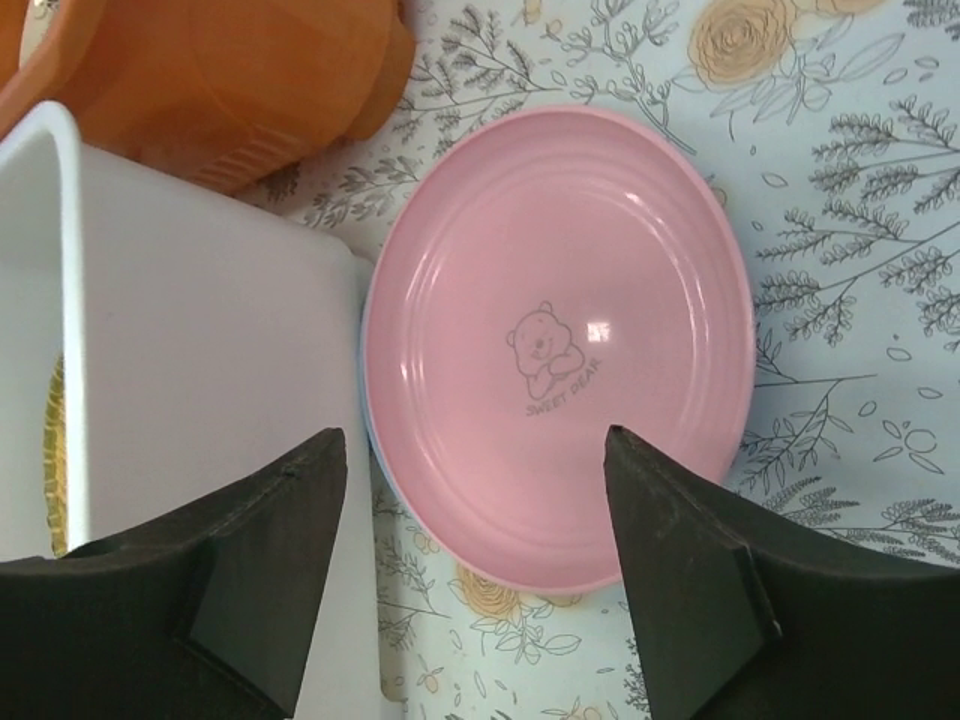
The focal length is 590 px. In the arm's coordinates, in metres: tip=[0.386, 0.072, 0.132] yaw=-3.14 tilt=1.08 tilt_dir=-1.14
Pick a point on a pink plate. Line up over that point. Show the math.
Pink plate: at (563, 345)
Spot straight below the gripper: (658, 426)
Offset right in the image ~ -0.036 m
Offset up in the image ~ 0.034 m
Image right, in the arm's axes = (cos(yaw), sin(yaw)) = (cos(-3.14), sin(-3.14)) = (-1.000, -0.002)
Image up, in the arm's axes = (-sin(yaw), cos(yaw)) = (0.002, -1.000)
Move = offset right * image right + offset up * image up = -0.036 * (-1.000, -0.002) + 0.034 * (0.002, -1.000) = (0.036, -0.034) m
Goal = tip + move = (0.386, 0.072) + (0.036, -0.034) = (0.422, 0.038) m
Length of the move = sqrt(0.036**2 + (-0.034)**2) = 0.050 m
Lined up before the move (within 0.02 m)? 0.050 >= 0.02, so no
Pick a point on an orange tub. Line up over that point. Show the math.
Orange tub: at (225, 75)
Spot straight below the gripper: (658, 426)
Offset right in the image ~ -0.159 m
Offset up in the image ~ 0.158 m
Image right, in the arm's axes = (cos(yaw), sin(yaw)) = (cos(-3.14), sin(-3.14)) = (-1.000, -0.002)
Image up, in the arm's axes = (-sin(yaw), cos(yaw)) = (0.002, -1.000)
Move = offset right * image right + offset up * image up = -0.159 * (-1.000, -0.002) + 0.158 * (0.002, -1.000) = (0.159, -0.158) m
Goal = tip + move = (0.386, 0.072) + (0.159, -0.158) = (0.545, -0.086) m
Length of the move = sqrt(0.159**2 + (-0.158)**2) = 0.224 m
Lined up before the move (within 0.02 m)? 0.224 >= 0.02, so no
